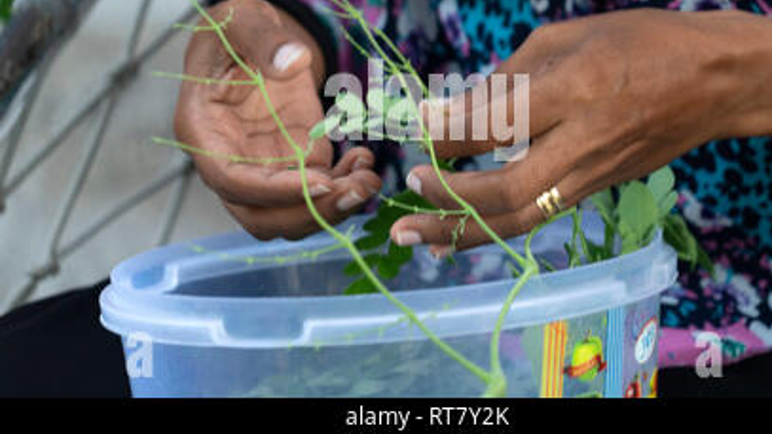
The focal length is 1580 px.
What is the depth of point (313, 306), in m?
0.639
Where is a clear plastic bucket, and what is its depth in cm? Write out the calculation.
Pixel: (368, 340)
Endpoints: (101, 317), (659, 328)
Size in the image = √((659 - 101)² + (328 - 317)²) = 558 px
Actual size ≈ 23.5 cm
Distance = focal length × actual size / size in the image = 1580 × 23.5 / 558 = 66.5 cm
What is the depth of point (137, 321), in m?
0.668
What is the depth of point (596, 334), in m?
0.679
